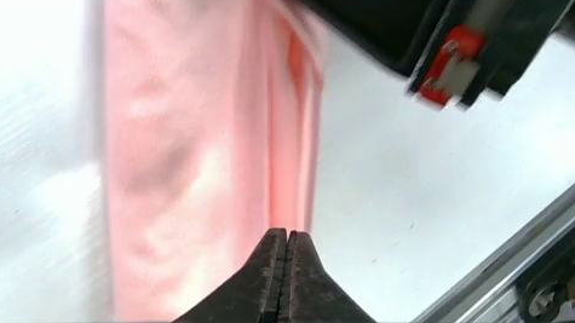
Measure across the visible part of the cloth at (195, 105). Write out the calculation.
Real size ≈ 8.5 cm
Opposite edges: (107, 105), (318, 105)
Apparent size = 318 − 107 = 211 px
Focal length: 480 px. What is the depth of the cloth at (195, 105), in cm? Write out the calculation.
Distance from the camera = focal length × real size ÷ apparent size = 480 × 8.5 ÷ 211 = 19.3 cm
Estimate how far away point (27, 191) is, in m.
0.165
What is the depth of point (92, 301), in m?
0.195
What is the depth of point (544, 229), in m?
0.360
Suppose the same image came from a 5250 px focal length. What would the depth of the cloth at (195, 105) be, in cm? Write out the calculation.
Distance from the camera = focal length × real size ÷ apparent size = 5250 × 8.5 ÷ 211 = 211.5 cm
